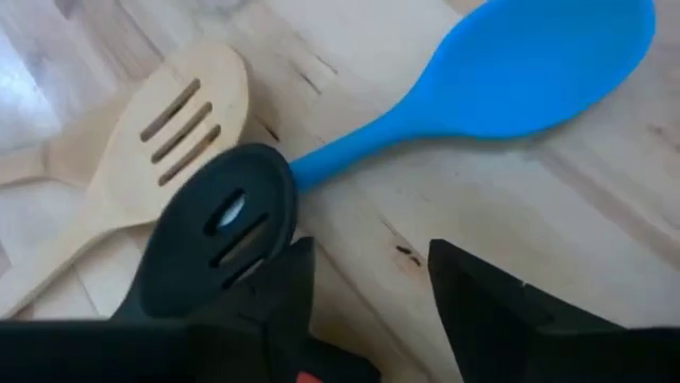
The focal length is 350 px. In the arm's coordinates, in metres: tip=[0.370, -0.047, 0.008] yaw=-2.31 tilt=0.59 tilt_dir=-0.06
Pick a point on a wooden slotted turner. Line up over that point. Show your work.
Wooden slotted turner: at (183, 117)
Going straight down, the gripper lands at: (389, 247)
Offset right in the image ≈ -0.085 m
Offset up in the image ≈ 0.053 m
Image right, in the arm's axes = (cos(yaw), sin(yaw)) = (cos(-2.31), sin(-2.31)) = (-0.674, -0.739)
Image up, in the arm's axes = (-sin(yaw), cos(yaw)) = (0.739, -0.674)
Move = offset right × image right + offset up × image up = -0.085 × (-0.674, -0.739) + 0.053 × (0.739, -0.674) = (0.096, 0.027) m
New position = tip + move = (0.370, -0.047) + (0.096, 0.027) = (0.466, -0.020) m
Length of the move = √(0.096² + 0.027²) = 0.100 m
Lined up to begin with (within 0.02 m)? 0.100 ≥ 0.02, so no
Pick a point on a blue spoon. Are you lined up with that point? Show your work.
Blue spoon: at (534, 56)
Going straight down, the gripper lands at: (389, 247)
Offset right in the image ≈ 0.048 m
Offset up in the image ≈ 0.057 m
Image right, in the arm's axes = (cos(yaw), sin(yaw)) = (cos(-2.31), sin(-2.31)) = (-0.674, -0.739)
Image up, in the arm's axes = (-sin(yaw), cos(yaw)) = (0.739, -0.674)
Move = offset right × image right + offset up × image up = 0.048 × (-0.674, -0.739) + 0.057 × (0.739, -0.674) = (0.010, -0.074) m
New position = tip + move = (0.370, -0.047) + (0.010, -0.074) = (0.380, -0.121) m
Length of the move = √(0.010² + (-0.074)²) = 0.075 m
Lined up (within 0.02 m)? 0.075 ≥ 0.02, so no
